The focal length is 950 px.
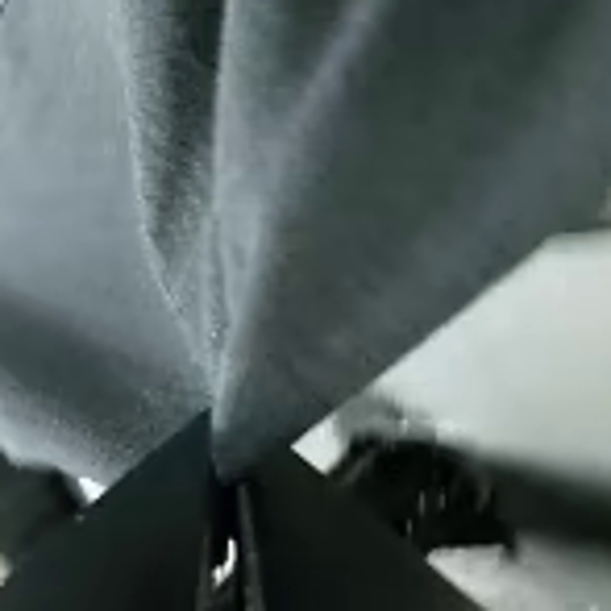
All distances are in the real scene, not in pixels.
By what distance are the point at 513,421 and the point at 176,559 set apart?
24.9 centimetres

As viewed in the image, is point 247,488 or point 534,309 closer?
point 247,488

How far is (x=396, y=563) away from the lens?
11.2 cm

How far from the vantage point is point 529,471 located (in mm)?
350

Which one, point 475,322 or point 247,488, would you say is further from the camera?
point 475,322

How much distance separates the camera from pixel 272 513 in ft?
0.41

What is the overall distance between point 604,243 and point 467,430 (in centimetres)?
9.9

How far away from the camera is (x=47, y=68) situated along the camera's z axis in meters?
0.41

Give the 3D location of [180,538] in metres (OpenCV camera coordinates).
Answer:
(-0.015, 0.029, 0.116)

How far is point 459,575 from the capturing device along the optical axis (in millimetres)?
396

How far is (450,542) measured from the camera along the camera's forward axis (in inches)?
15.19

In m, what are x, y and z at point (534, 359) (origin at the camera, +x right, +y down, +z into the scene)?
(0.075, 0.018, 0.325)

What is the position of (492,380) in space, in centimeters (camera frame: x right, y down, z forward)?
(6.5, 2.6, 34.1)

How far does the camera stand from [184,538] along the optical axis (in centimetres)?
11.6

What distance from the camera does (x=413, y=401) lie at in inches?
14.54

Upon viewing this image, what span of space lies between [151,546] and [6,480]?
0.49 metres

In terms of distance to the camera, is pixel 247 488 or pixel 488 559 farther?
pixel 488 559

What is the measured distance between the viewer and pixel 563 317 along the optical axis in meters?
0.31

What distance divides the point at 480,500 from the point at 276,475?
0.25 m
